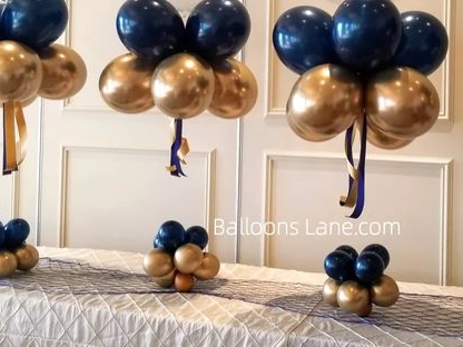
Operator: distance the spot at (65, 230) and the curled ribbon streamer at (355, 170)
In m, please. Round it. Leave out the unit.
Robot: 1.9
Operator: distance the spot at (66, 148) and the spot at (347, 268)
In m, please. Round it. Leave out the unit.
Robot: 1.8
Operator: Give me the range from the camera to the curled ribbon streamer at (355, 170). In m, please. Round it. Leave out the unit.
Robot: 2.8
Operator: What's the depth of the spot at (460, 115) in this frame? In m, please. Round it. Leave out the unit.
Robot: 3.5
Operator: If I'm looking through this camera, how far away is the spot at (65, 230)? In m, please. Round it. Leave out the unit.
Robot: 4.1
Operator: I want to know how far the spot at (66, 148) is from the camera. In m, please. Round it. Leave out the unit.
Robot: 4.0
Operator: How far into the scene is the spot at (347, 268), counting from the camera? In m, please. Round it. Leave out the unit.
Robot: 2.9
